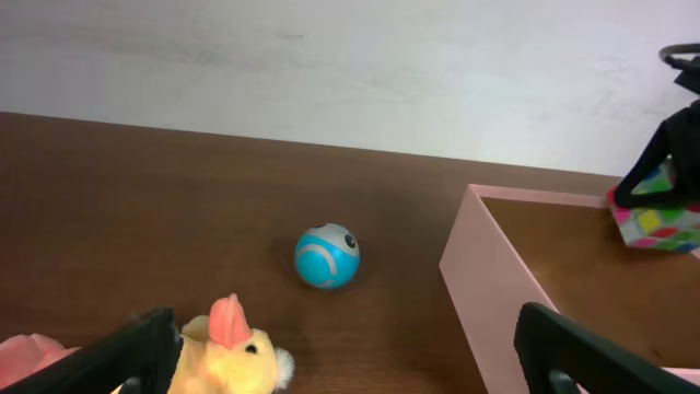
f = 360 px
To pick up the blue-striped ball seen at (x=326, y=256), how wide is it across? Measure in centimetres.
About 5.5 cm.
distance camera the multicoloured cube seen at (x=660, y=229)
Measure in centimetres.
Close to 27.9 cm.
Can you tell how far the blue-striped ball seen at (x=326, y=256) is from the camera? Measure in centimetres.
About 29.7 cm from the camera.
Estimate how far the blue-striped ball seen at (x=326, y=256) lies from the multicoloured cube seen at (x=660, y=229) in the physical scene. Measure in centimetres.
I get 26.8 cm.
